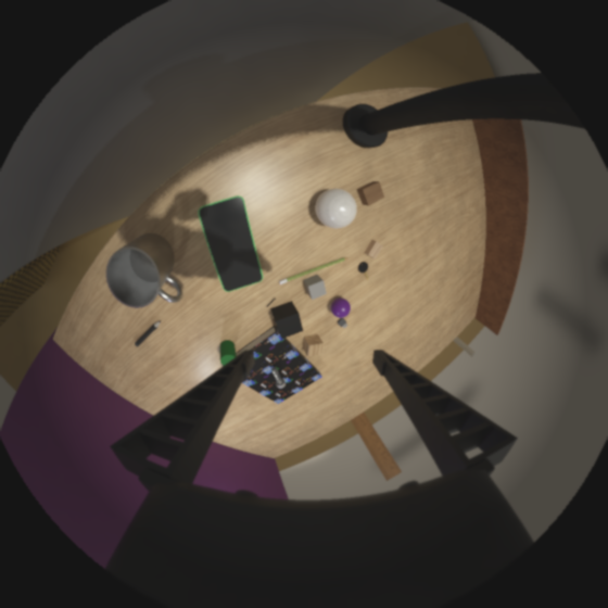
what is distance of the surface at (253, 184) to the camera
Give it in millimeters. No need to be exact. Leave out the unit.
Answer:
274
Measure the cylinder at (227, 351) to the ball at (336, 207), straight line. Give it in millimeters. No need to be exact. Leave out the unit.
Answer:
316
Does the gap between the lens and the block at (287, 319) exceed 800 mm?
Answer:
no
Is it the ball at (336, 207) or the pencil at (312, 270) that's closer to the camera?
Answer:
ball
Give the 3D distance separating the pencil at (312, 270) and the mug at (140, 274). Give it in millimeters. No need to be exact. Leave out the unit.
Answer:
312
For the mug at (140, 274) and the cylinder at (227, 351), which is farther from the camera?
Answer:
cylinder
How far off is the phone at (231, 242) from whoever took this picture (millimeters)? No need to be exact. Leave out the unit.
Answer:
303
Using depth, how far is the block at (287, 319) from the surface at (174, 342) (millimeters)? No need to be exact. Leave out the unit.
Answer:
240
